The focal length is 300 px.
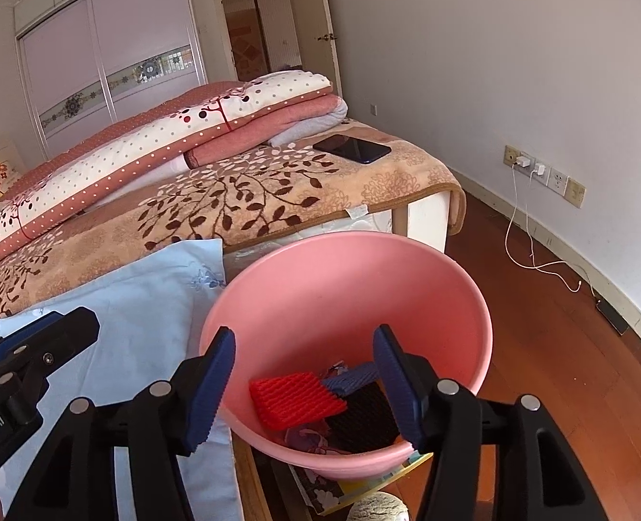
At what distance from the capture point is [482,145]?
1159 millimetres

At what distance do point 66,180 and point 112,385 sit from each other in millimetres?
556

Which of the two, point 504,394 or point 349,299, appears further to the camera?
point 504,394

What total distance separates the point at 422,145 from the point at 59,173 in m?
1.768

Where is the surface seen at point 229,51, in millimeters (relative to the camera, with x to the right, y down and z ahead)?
(-906, -2138, 2357)

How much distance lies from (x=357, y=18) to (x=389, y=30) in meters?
0.426

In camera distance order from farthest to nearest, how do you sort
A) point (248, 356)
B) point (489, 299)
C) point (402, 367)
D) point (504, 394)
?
1. point (489, 299)
2. point (504, 394)
3. point (248, 356)
4. point (402, 367)

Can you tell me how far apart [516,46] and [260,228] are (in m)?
1.192

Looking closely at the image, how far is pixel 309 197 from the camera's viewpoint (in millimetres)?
440

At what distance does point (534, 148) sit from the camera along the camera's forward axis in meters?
0.880

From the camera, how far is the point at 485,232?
1101 millimetres

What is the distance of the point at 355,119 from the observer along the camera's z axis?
7.658ft

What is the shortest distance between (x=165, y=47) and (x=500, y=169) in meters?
2.553

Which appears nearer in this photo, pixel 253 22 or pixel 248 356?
pixel 248 356

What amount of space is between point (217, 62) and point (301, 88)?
2493 millimetres

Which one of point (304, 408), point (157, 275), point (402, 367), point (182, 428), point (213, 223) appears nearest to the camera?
point (182, 428)

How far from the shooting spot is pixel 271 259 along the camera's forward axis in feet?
0.934

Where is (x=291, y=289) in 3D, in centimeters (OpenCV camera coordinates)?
(-3.0, 3.1, 30.8)

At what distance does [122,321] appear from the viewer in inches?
11.19

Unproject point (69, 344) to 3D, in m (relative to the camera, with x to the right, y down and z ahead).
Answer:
(-0.107, 0.037, 0.089)

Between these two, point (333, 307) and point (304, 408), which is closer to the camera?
point (304, 408)

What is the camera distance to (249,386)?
0.251 metres

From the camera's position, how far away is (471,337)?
0.198m
